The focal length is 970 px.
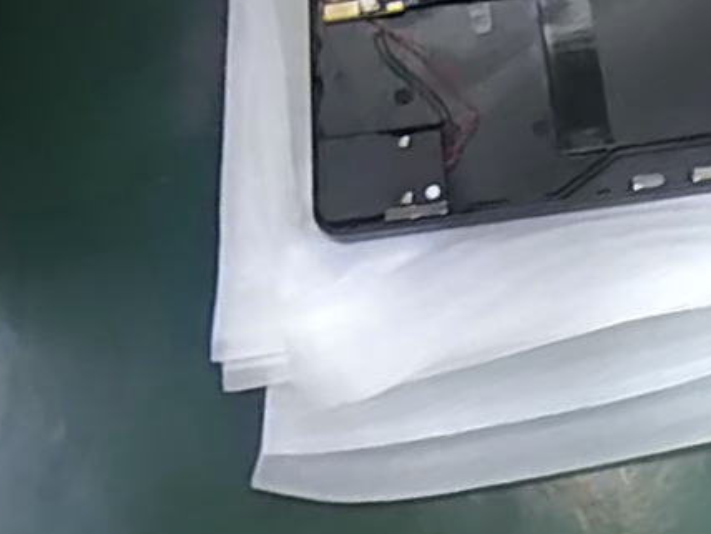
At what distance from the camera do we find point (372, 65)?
9.56 inches

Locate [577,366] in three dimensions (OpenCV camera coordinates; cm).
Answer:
(4.9, 2.3, 21.7)

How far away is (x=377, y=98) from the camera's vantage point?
23.9cm

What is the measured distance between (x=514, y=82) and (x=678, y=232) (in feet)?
0.18

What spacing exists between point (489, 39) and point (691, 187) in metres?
0.06

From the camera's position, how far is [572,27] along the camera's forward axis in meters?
0.23

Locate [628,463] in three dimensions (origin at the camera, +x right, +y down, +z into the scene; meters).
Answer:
(0.062, 0.044, 0.221)

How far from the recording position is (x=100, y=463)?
0.26 meters

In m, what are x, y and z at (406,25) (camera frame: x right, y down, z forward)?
(0.012, -0.061, 0.245)

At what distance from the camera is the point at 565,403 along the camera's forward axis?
221mm

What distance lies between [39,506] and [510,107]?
0.14m

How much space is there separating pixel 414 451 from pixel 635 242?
0.224ft

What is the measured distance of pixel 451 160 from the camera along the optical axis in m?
0.23

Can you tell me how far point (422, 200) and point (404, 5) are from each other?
0.06 meters

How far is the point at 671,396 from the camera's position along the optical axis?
0.22 meters

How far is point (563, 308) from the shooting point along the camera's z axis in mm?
215

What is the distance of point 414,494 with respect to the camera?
23.0 cm

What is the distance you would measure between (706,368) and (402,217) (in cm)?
7.7
